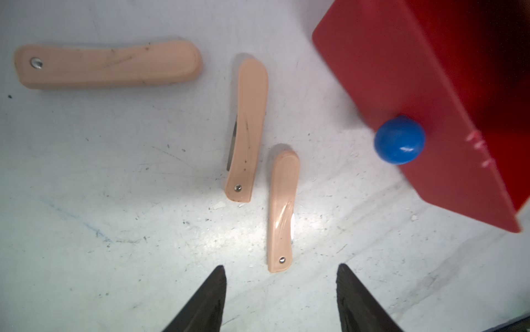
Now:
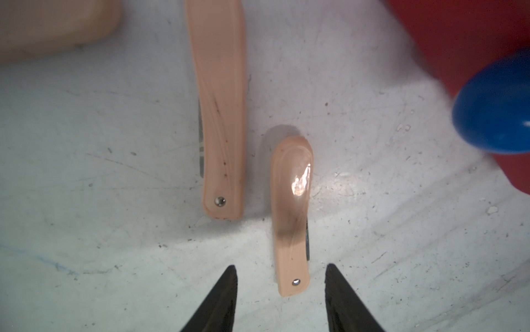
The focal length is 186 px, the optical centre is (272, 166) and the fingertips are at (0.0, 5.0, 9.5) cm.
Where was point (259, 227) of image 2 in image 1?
[258, 214]
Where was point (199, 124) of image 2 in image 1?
[233, 136]
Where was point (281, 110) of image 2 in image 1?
[281, 134]
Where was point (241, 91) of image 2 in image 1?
[262, 119]
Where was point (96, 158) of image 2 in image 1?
[157, 150]
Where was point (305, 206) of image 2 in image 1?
[293, 198]
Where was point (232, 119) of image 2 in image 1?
[254, 134]
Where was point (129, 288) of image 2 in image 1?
[149, 259]
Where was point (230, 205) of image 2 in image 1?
[244, 192]
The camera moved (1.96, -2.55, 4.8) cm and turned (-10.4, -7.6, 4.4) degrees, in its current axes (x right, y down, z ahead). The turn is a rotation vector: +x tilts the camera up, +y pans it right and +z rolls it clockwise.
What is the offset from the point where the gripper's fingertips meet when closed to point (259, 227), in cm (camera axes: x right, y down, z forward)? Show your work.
Same point in image 1: (258, 214)
Lens distortion: small
With the camera's turn undone = (258, 214) rotated by (10.4, 7.6, -4.4) degrees = (285, 179)
Disparity in y = 179 − 227 = -48 px
Pixels from centre = 179 − 166 = 13 px
Depth = (focal length × move down − pixels from centre × move ahead) ÷ disparity = (186 × (-2.55) − 13 × 4.8) ÷ (-48) = (-474.3 − 62.4) ÷ (-48) = -536.7 ÷ (-48) = 11.2 cm
Right of the camera ≈ -0.8 cm
Down from the camera ≈ 3.4 cm
From the fingertips = (right, down, depth) − fingertips = (-0.8, 3.4, 11.2) − (0.0, 5.0, 9.5) = (-0.8, -1.6, 1.7) cm
Between the fingers? no
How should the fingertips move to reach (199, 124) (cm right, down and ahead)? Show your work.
Same point in image 1: (233, 136)
Lens distortion: small
With the camera's turn undone = (233, 136) rotated by (10.4, 7.6, -4.4) degrees = (254, 103)
Disparity in x = 254 − 199 = 55 px
Pixels from centre = 254 − 272 = -18 px
Depth = (focal length × move right − pixels from centre × move ahead) ÷ disparity = (186 × 1.96 − (-18) × 4.8) ÷ 55 = (364.56 − (-86.4)) ÷ 55 = 450.96 ÷ 55 = 8.2 cm
Right of the camera ≈ -3.2 cm
Down from the camera ≈ -1.7 cm
From the fingertips = (right, down, depth) − fingertips = (-3.2, -1.7, 8.2) − (0.0, 5.0, 9.5) = (-3.2, -6.7, -1.3) cm
Between the fingers? no
